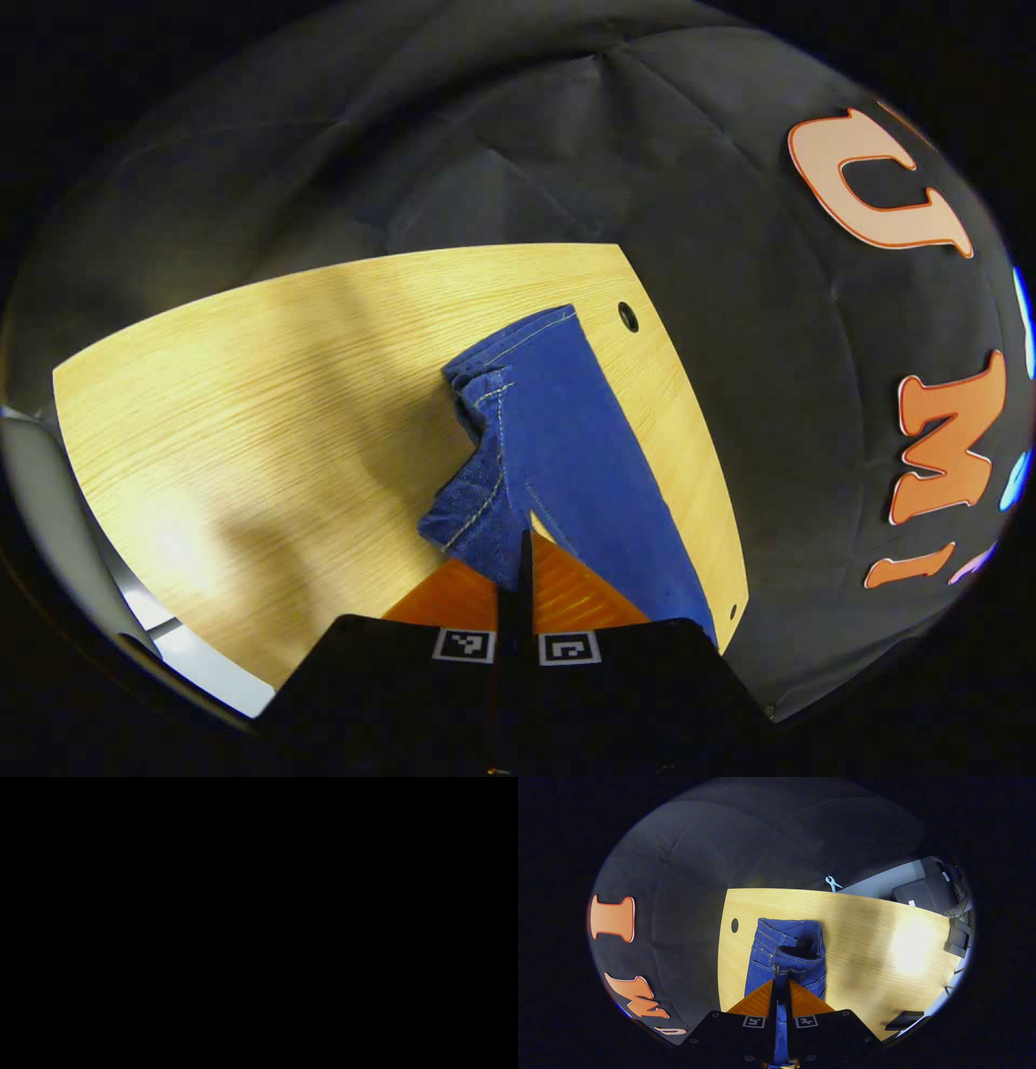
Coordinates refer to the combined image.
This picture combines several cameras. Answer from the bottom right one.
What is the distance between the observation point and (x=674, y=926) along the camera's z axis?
15.02 inches

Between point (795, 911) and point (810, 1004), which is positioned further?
point (795, 911)

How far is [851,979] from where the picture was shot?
0.18 m

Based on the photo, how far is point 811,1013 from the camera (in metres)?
0.07

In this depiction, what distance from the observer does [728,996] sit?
1.686 feet

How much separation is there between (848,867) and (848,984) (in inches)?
31.13

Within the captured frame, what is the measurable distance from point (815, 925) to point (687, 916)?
0.46 m

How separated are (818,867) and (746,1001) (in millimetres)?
747

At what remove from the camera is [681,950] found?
1.377 ft

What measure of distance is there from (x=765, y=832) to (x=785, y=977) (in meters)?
0.55

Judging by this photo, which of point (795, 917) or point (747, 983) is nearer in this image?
point (795, 917)

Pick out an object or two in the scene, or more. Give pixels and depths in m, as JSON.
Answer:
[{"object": "open waistband", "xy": [797, 933], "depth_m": 0.255}, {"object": "table", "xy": [882, 947], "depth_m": 0.152}, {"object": "jeans", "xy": [761, 968], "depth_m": 0.320}, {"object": "pale blue clip", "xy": [833, 883], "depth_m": 0.754}]

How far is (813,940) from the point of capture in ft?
0.75

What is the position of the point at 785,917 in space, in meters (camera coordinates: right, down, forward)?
(0.018, -0.020, 0.292)

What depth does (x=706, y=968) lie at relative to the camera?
52.7 centimetres

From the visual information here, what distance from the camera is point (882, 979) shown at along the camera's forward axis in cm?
14.2

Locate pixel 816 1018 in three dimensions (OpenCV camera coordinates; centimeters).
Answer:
(2.5, 6.7, 6.1)

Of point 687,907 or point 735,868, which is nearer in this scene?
point 687,907
